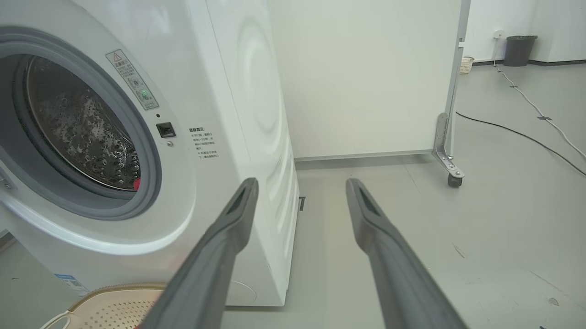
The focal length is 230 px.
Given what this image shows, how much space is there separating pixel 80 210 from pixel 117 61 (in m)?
0.307

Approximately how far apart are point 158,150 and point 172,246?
0.184 m

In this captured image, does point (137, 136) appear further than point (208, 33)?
Yes

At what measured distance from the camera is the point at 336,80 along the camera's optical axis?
0.771m

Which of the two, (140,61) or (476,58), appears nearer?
(140,61)

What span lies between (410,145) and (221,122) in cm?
82.1

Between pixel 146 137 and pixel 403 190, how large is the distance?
0.800m

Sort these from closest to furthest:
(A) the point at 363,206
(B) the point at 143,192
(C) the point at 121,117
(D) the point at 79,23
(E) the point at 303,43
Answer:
(A) the point at 363,206 < (D) the point at 79,23 < (C) the point at 121,117 < (B) the point at 143,192 < (E) the point at 303,43

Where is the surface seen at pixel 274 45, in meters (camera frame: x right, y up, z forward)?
(-0.055, 0.388, 0.729)

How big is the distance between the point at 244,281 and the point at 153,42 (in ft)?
1.366

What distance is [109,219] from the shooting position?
398 mm

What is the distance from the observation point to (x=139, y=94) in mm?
276

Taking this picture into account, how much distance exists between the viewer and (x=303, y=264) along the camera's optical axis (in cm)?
59.6

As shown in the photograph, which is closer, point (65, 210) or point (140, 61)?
point (140, 61)

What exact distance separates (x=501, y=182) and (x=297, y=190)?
730 millimetres

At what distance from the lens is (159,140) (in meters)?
0.307

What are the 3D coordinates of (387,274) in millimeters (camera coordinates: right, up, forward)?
(27, -31, 62)

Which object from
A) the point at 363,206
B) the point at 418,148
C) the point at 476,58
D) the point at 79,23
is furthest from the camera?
the point at 476,58

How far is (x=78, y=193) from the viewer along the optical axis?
414 mm

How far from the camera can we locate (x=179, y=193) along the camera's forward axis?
35.2cm

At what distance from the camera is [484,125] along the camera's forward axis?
1166mm

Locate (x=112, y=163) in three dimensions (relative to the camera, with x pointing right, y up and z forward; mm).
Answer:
(-382, 1, 469)

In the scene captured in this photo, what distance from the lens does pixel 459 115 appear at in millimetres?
1311
